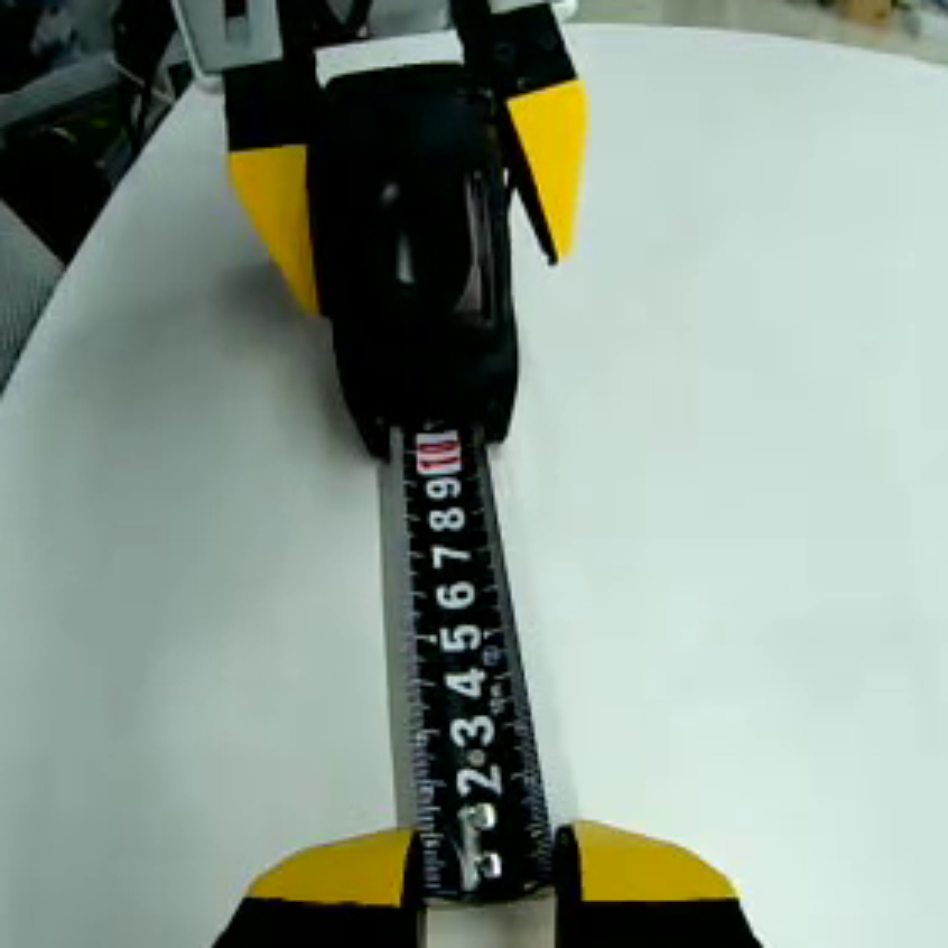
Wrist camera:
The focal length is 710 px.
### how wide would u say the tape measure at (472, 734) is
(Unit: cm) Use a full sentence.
The width of the tape measure at (472, 734) is 2.3 cm.

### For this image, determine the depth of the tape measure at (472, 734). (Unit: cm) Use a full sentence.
The picture puts the tape measure at (472, 734) at a depth of 12.8 cm.

